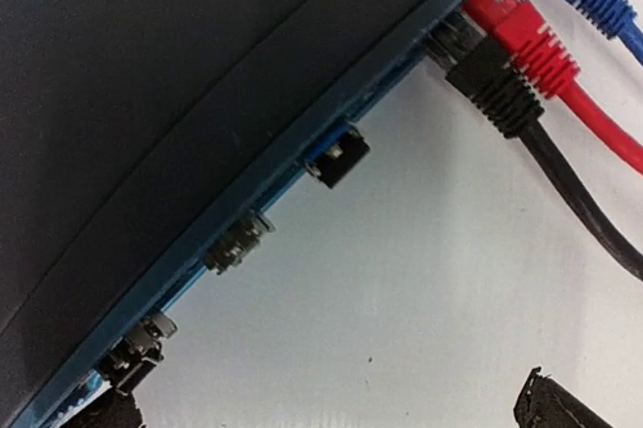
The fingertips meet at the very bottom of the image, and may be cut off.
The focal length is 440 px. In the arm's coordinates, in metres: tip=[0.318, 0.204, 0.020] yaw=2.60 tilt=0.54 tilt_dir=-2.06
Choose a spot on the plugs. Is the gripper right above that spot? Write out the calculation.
Plugs: pixel (527, 37)
Going straight down, the gripper lands at: (332, 381)
Offset right in the image ≈ 0.048 m
Offset up in the image ≈ 0.086 m
Image right, in the arm's axes = (cos(yaw), sin(yaw)) = (cos(2.60), sin(2.60)) = (-0.857, 0.516)
Image up, in the arm's axes = (-sin(yaw), cos(yaw)) = (-0.516, -0.857)
Move = offset right × image right + offset up × image up = 0.048 × (-0.857, 0.516) + 0.086 × (-0.516, -0.857) = (-0.086, -0.049) m
New position = tip + move = (0.318, 0.204) + (-0.086, -0.049) = (0.232, 0.155) m
Length of the move = √((-0.086)² + (-0.049)²) = 0.099 m
Lined up (within 0.02 m)? 0.099 ≥ 0.02, so no
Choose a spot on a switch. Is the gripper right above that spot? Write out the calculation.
Switch: pixel (187, 76)
Going straight down, the gripper lands at: (332, 381)
Offset right in the image ≈ -0.025 m
Offset up in the image ≈ 0.073 m
Image right, in the arm's axes = (cos(yaw), sin(yaw)) = (cos(2.60), sin(2.60)) = (-0.857, 0.516)
Image up, in the arm's axes = (-sin(yaw), cos(yaw)) = (-0.516, -0.857)
Move = offset right × image right + offset up × image up = -0.025 × (-0.857, 0.516) + 0.073 × (-0.516, -0.857) = (-0.016, -0.075) m
New position = tip + move = (0.318, 0.204) + (-0.016, -0.075) = (0.302, 0.129) m
Length of the move = √((-0.016)² + (-0.075)²) = 0.077 m
Lined up (within 0.02 m)? 0.077 ≥ 0.02, so no
